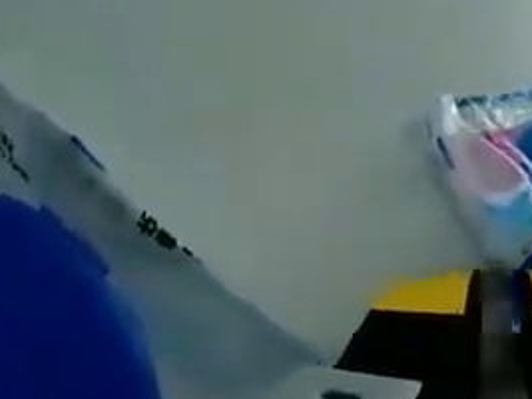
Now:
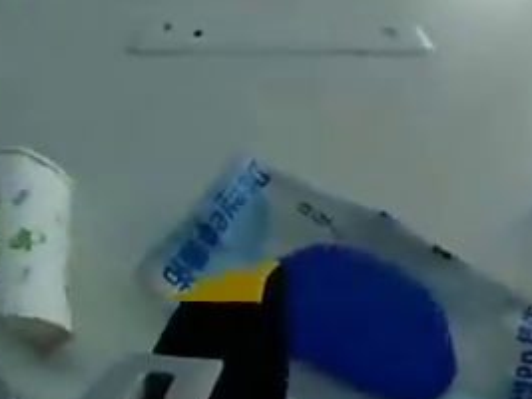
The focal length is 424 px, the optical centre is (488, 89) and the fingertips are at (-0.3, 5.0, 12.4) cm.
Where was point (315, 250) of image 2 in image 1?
out of view
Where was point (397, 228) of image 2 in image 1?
[87, 169]
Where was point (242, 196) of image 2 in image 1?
out of view
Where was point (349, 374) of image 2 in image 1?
out of view
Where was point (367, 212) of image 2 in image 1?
[56, 136]
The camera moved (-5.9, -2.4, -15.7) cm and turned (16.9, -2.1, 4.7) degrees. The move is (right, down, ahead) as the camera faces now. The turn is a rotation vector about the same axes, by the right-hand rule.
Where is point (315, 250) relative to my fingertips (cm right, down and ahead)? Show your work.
In image 1: out of view, so can't triangulate
Depth by eye ≈ 20.1 cm
Right of the camera ≈ -9.2 cm
Down from the camera ≈ 8.6 cm
Offset = (right, down, depth) − fingertips = (-9.2, 8.6, 20.1) − (-0.3, 5.0, 12.4) = (-8.9, 3.6, 7.7) cm
Between the fingers? no
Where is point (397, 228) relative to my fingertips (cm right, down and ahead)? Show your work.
In image 1: (87, 169)
Lens distortion: too large to triangulate
Depth by eye ≈ 23.0 cm
Right of the camera ≈ -5.2 cm
Down from the camera ≈ 7.9 cm
Offset = (right, down, depth) − fingertips = (-5.2, 7.9, 23.0) − (-0.3, 5.0, 12.4) = (-4.9, 2.9, 10.6) cm
Between the fingers? no
